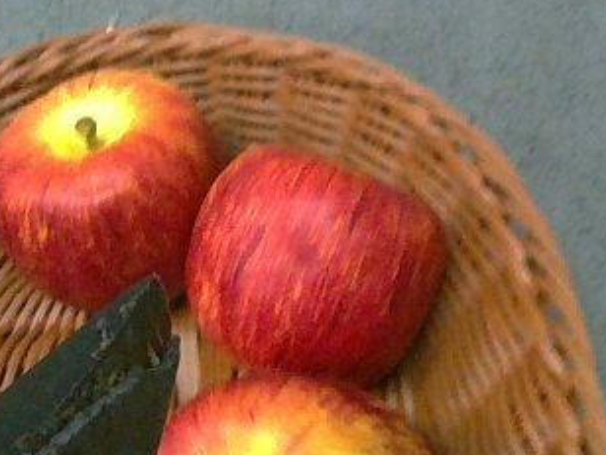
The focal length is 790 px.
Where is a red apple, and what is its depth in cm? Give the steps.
Position in the image: (315, 260)
Endpoints: (195, 229), (426, 315)
Span in the image = √((426 − 195)² + (315 − 229)²) = 246 px
Real span ≈ 6.5 cm
Distance from the camera = focal length × real span ÷ span in the image = 790 × 6.5 ÷ 246 = 20.9 cm
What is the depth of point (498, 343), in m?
0.213
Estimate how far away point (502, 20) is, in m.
0.403
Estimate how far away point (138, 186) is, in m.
0.215
